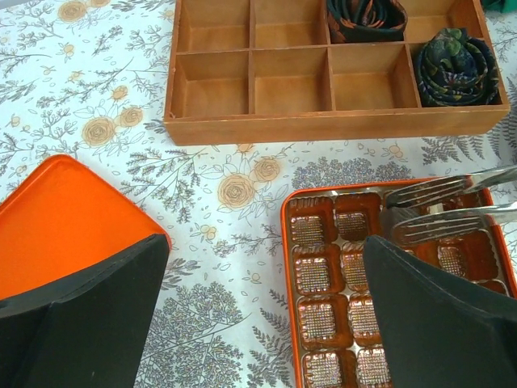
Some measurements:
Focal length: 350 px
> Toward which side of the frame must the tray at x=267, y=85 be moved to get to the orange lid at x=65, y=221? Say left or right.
left
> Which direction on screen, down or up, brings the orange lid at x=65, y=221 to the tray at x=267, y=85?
up
